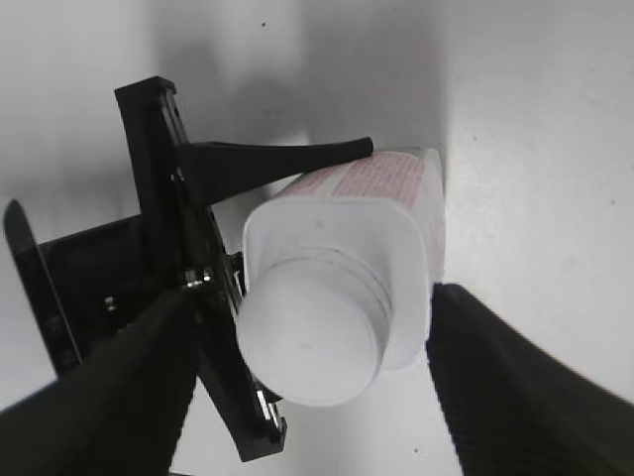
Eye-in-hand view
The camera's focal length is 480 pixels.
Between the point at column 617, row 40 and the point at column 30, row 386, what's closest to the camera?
the point at column 30, row 386

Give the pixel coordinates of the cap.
column 312, row 342

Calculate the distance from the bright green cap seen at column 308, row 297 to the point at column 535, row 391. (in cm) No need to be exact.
not in view

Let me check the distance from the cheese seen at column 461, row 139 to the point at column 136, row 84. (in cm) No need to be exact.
not in this picture

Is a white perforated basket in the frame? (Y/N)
N

